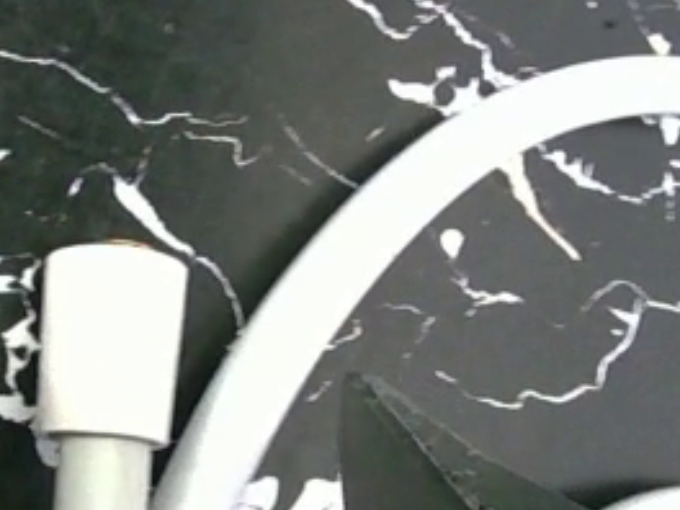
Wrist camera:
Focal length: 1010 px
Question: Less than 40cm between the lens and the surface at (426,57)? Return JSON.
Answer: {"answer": true}

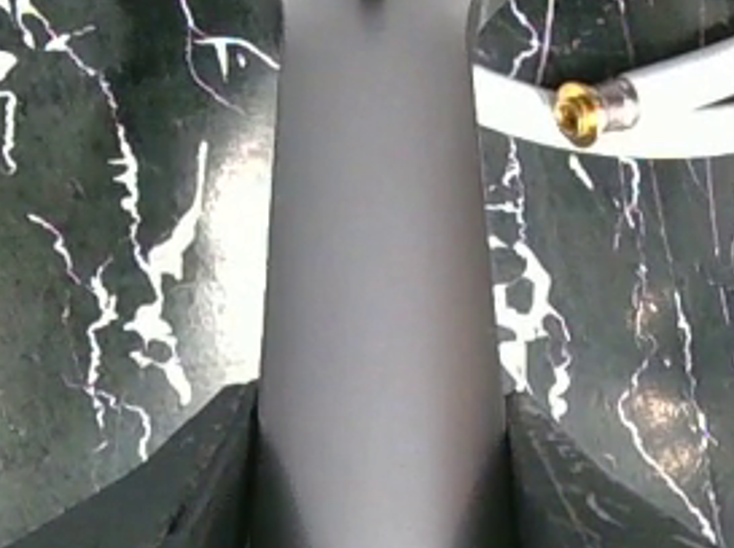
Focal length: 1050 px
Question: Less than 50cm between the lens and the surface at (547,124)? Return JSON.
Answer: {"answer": true}

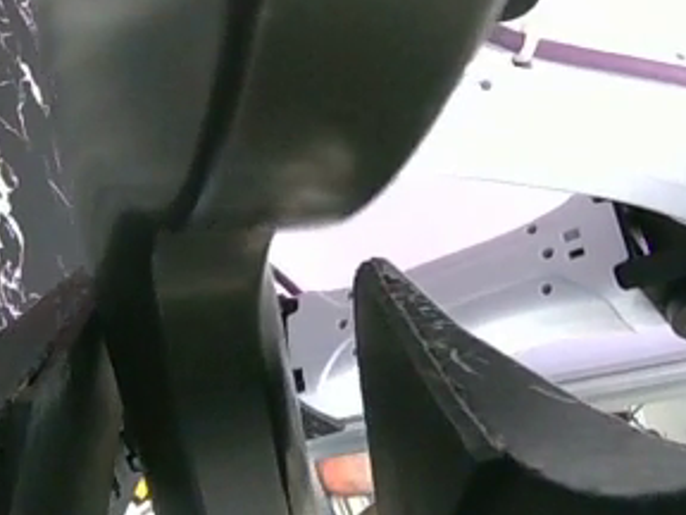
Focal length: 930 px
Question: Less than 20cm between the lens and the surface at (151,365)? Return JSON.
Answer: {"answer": true}

